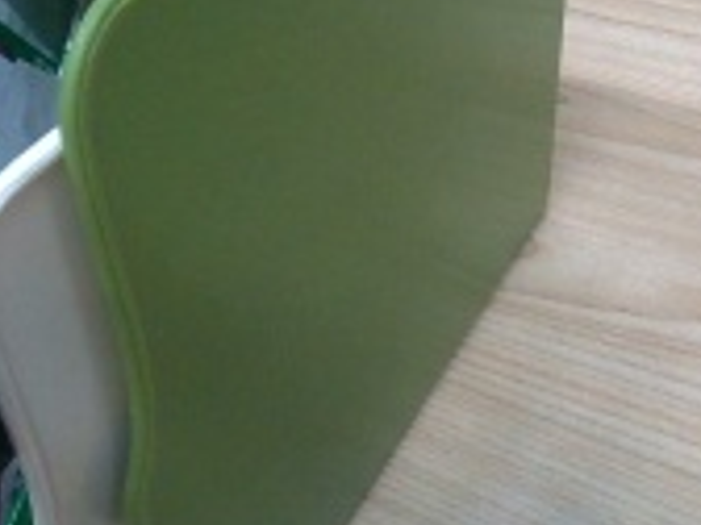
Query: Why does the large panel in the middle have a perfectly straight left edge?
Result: It doesn't; its left edge is curved.
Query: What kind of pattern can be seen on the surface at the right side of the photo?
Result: It has a light wood-grain pattern with fine streaks.
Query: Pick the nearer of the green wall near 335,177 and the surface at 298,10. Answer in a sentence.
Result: Checking the green wall near 335,177 against the surface at 298,10, the one with less depth is the surface at 298,10.
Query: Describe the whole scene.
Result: A large, plain green panel with a wavy left edge fills most of the view, next to a pale wooden surface on the right. Part of a whitish curved object shows at the left, with some dark and green bits in the corners. The picture is a blurry close-up.
